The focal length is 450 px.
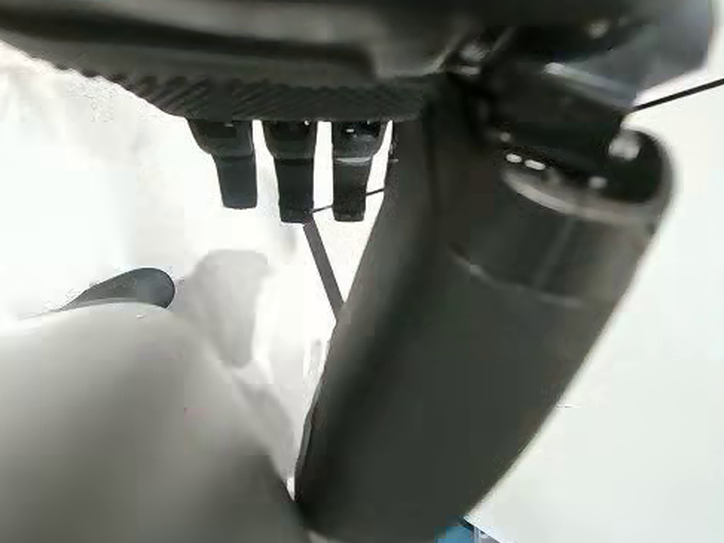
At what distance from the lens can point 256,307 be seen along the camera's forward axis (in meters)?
0.621

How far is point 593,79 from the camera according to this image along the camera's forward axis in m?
0.048

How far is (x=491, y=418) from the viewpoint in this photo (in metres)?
0.073

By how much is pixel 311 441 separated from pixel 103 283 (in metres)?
0.503

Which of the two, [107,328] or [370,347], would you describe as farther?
[107,328]

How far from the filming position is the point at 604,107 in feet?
0.160

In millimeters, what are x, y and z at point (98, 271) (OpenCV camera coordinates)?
(-332, 0, 560)

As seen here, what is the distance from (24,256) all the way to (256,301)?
0.278 m

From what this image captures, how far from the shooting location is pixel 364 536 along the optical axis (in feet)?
0.342

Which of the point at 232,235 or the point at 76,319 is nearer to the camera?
the point at 76,319

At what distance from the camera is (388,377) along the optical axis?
0.071m

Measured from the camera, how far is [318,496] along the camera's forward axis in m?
0.103

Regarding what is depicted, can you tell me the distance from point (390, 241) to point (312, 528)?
0.289 feet

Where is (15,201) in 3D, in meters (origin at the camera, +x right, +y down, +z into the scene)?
(-0.406, -0.082, 0.517)

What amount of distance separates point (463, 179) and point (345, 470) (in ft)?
0.213

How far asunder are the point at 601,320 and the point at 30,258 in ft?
2.090

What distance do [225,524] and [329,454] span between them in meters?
0.047

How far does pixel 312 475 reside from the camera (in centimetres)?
10.1

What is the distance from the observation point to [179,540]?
105 millimetres

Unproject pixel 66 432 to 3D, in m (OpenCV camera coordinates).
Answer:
(-0.075, 0.040, 0.113)

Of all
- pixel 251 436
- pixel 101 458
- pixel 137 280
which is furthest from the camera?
pixel 137 280

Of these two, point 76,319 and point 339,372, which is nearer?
point 339,372

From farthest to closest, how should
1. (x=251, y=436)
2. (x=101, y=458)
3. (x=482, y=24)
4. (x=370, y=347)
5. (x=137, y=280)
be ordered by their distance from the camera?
(x=137, y=280)
(x=251, y=436)
(x=101, y=458)
(x=370, y=347)
(x=482, y=24)
